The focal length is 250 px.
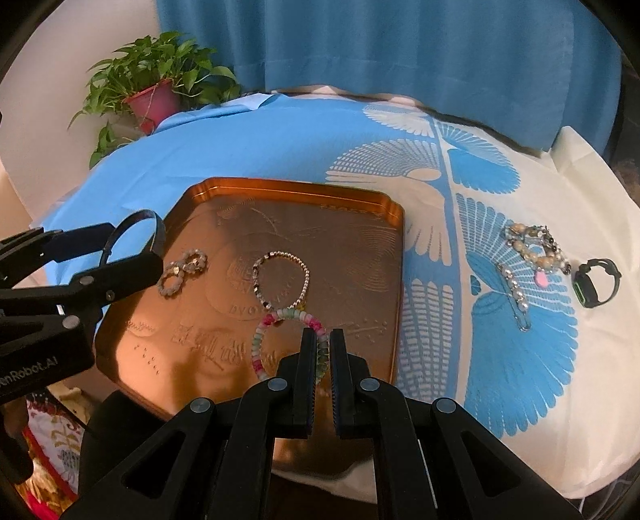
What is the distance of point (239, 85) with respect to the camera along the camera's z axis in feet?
1.756

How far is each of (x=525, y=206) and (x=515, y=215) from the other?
0.049 meters

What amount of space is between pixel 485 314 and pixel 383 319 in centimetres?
9.3

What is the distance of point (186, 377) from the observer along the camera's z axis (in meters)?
0.154

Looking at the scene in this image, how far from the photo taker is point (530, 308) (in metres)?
0.173

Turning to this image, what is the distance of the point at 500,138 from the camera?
43.1cm

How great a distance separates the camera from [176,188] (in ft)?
1.022

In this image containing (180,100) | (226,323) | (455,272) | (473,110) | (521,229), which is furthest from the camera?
(180,100)

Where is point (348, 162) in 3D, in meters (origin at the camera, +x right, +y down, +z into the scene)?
(0.039, -0.136, 0.325)

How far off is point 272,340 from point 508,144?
0.638 metres

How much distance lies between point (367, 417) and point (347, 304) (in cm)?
12.8

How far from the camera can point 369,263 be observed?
213 mm

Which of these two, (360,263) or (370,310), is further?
(360,263)

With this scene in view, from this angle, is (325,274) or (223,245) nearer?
(325,274)

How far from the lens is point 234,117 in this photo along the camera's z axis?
49.1 cm

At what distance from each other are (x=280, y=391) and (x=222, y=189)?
280 mm

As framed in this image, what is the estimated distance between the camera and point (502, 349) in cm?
15.3

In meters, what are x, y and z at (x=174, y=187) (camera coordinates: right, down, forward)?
(-0.216, -0.110, 0.315)

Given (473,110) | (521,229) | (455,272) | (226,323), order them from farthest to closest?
(473,110) → (521,229) → (455,272) → (226,323)

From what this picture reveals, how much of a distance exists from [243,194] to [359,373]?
0.261m

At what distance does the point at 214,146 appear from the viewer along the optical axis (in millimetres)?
392

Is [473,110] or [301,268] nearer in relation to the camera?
[301,268]

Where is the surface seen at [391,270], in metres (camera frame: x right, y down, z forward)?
(0.061, 0.008, 0.207)
